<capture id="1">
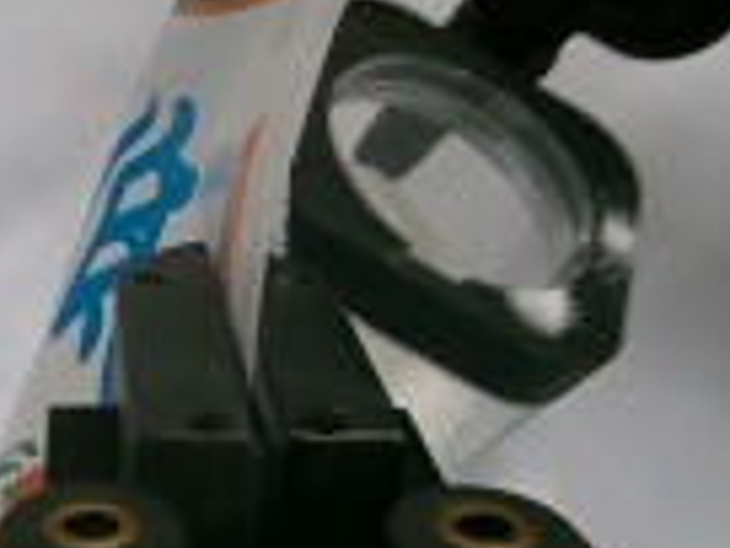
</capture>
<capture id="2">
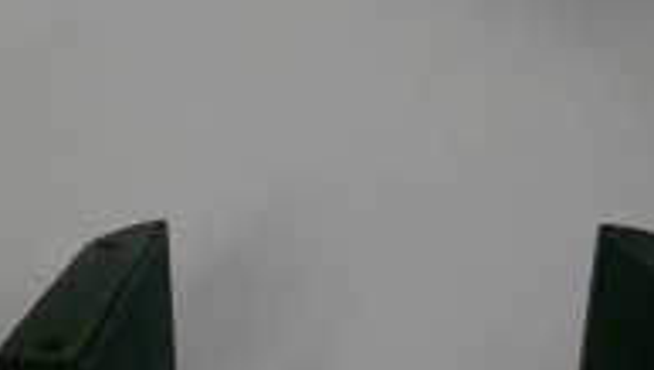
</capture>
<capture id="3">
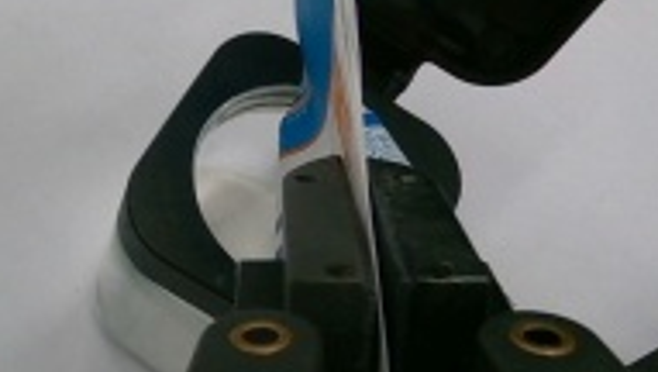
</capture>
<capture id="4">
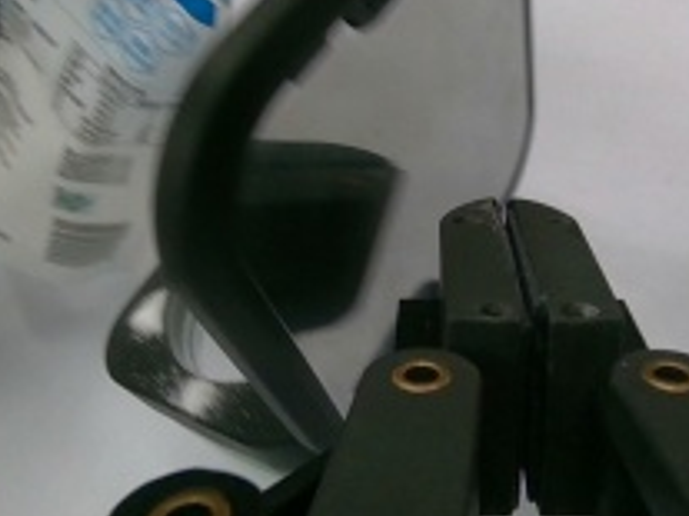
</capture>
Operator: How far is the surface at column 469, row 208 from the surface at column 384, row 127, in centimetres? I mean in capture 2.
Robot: 3.4
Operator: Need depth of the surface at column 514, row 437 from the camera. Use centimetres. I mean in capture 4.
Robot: 8.0
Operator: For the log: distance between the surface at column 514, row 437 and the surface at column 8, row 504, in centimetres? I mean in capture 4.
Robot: 25.2
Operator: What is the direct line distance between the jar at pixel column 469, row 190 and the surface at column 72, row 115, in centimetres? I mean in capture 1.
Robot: 11.6
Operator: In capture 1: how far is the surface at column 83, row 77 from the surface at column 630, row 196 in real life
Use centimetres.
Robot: 14.8
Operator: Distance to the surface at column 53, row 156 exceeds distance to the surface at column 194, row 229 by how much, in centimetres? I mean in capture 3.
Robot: 8.2
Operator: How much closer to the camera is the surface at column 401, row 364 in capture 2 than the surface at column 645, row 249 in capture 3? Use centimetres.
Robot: 15.0
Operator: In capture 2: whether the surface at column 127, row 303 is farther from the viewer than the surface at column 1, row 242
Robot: no
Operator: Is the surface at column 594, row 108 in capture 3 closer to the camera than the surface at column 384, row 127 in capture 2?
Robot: no
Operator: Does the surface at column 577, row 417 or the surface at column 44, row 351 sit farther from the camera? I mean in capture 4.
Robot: surface at column 44, row 351
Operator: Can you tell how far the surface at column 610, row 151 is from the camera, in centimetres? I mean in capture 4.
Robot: 25.3
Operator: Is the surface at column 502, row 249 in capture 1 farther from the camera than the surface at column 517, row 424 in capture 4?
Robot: yes
